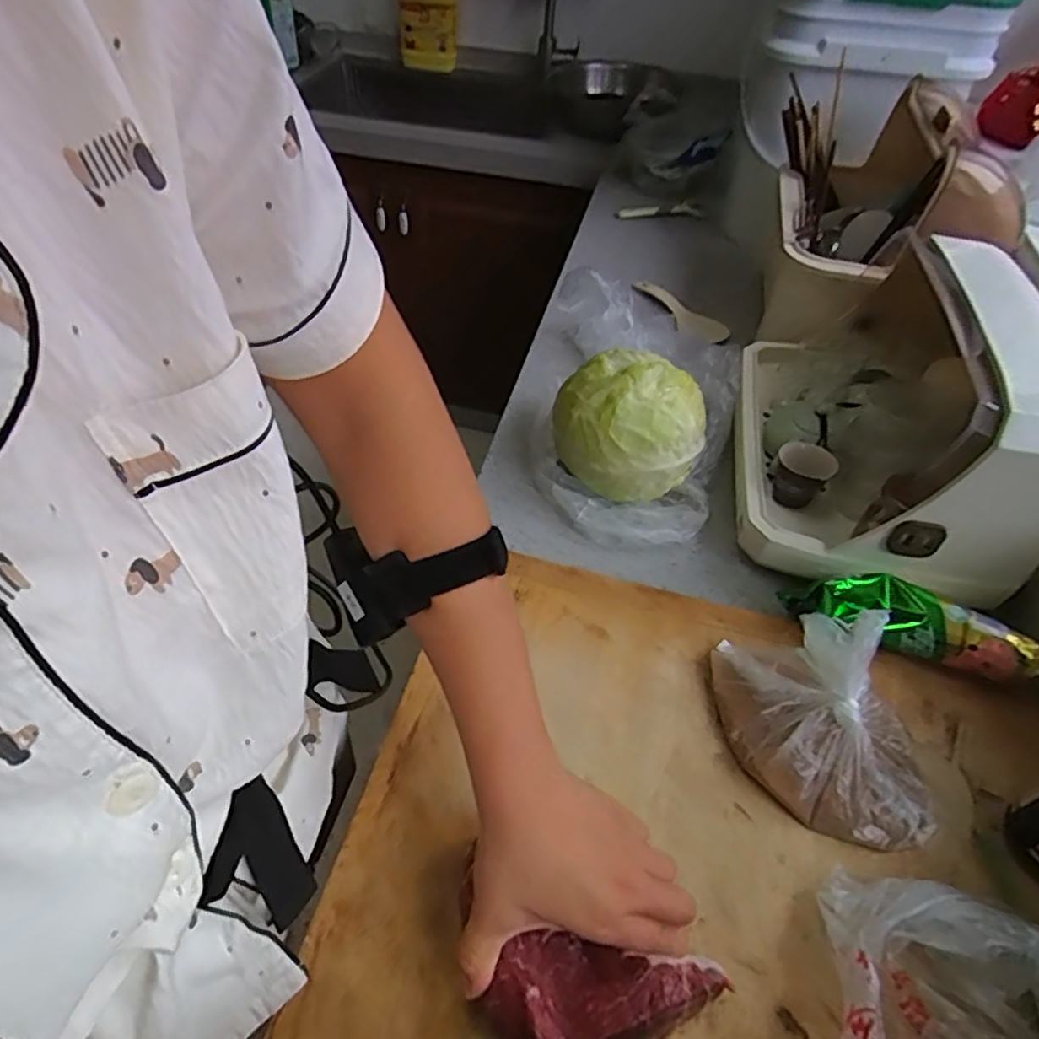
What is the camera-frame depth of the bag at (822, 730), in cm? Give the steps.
Edges: (815, 613), (871, 849)
True size parallel to the image plane ≈ 18.6 cm
Apparent size = √((871 - 815)² + (849 - 613)²) = 243 px
Focal length ≈ 660 px
Distance = focal length × true size / apparent size = 660 × 18.6 / 243 = 50.5 cm
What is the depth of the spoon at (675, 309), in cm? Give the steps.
Edges: (632, 285), (726, 341)
True size parallel to the image plane ≈ 16.3 cm
Apparent size = √((726 - 632)² + (341 - 285)²) = 109 px
Distance = focal length × true size / apparent size = 660 × 16.3 / 109 = 98.7 cm
